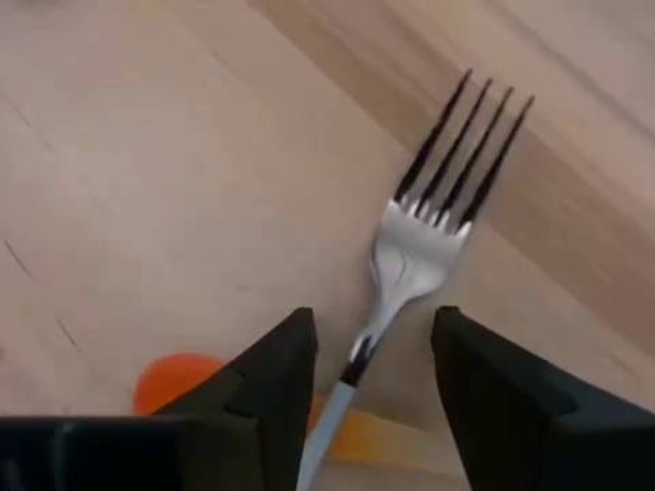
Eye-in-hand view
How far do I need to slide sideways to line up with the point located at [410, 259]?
Right: 0.008 metres.

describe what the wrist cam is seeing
A metal fork lies on a wooden surface between two dark gripper fingers, with an orange object partly hidden near the bottom.

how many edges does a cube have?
A cube has 12 edges.

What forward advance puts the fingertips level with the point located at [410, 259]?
0.009 metres.

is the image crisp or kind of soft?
It's fairly soft and slightly blurry overall.

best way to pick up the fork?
Grip it across the handle.

